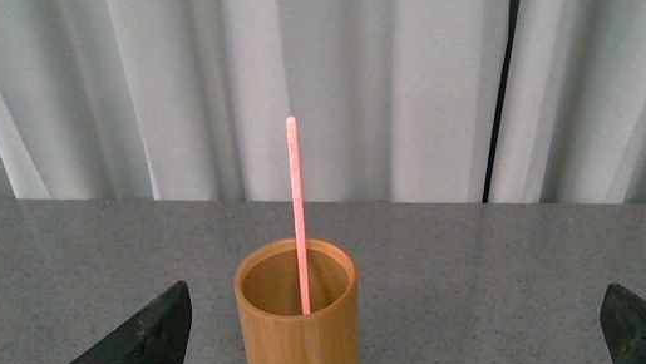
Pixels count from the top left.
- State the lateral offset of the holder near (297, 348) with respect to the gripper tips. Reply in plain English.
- The left/right gap between the gripper fingers and the holder near (297, 348) measures 0.038 m left.
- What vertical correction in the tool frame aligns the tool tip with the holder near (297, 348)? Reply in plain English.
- To line the gripper up with the holder near (297, 348) in its own frame, it must move 0.172 m down.
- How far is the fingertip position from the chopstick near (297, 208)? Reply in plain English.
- The distance from the fingertips to the chopstick near (297, 208) is 0.251 m.
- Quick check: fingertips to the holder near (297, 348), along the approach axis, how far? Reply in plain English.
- The remaining forward travel before the fingers are even with the holder near (297, 348) is 0.140 m.
